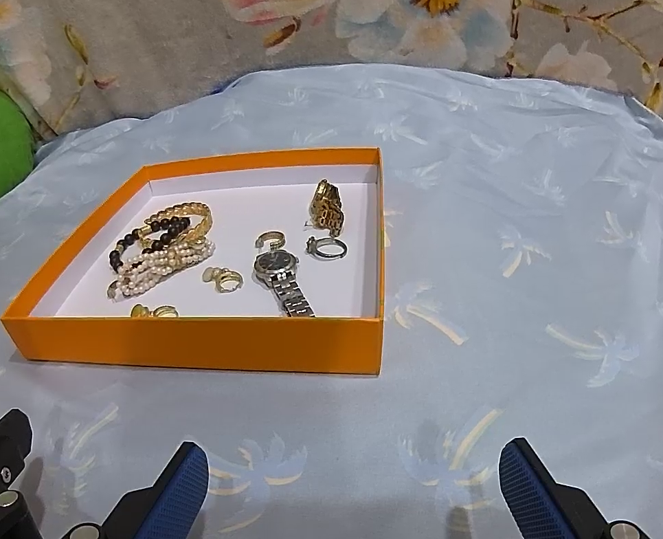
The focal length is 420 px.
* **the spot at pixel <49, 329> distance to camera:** 18 centimeters.
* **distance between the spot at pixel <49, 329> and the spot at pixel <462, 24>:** 54 centimeters.
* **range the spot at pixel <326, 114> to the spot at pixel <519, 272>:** 29 centimeters.
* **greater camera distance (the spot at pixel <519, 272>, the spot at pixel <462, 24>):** The spot at pixel <462, 24>.
